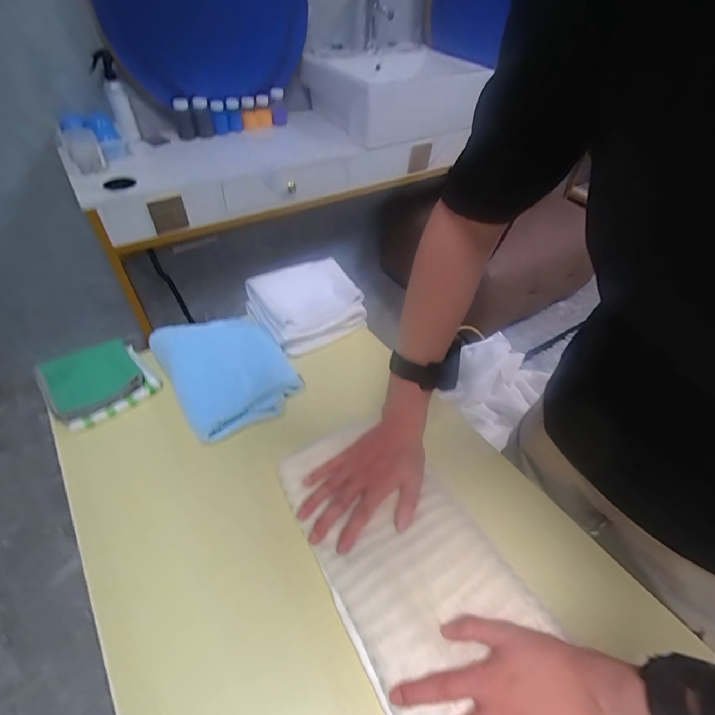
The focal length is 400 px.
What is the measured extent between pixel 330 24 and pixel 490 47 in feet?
2.092

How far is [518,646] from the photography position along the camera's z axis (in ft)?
1.146

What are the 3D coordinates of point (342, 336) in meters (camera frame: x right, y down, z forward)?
(-0.026, -0.037, 0.717)

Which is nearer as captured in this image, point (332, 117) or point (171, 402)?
point (171, 402)

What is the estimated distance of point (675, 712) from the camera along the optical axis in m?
0.264

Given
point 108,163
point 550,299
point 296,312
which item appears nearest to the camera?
point 296,312

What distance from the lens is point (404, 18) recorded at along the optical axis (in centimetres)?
136.6

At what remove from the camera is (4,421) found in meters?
1.506

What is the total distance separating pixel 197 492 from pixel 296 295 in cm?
35.7

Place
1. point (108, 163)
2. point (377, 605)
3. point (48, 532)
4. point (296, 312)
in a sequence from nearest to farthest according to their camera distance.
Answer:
point (377, 605) < point (296, 312) < point (108, 163) < point (48, 532)

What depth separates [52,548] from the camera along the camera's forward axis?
1.171 meters

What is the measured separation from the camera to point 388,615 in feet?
1.226

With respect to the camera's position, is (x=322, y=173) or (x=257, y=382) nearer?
(x=257, y=382)

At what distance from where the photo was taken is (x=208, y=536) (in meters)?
0.619

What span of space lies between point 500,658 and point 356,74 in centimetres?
157.7

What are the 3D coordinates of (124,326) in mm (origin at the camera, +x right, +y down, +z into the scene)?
(-953, -125, 1646)

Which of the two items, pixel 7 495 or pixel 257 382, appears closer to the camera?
pixel 257 382

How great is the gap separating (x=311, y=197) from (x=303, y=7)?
1.890 ft

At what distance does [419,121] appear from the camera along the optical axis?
137.5 cm

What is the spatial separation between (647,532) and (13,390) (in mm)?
1946

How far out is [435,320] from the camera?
441 mm

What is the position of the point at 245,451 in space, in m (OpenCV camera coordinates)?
(-0.188, 0.158, 0.674)

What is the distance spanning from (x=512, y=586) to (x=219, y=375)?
464mm
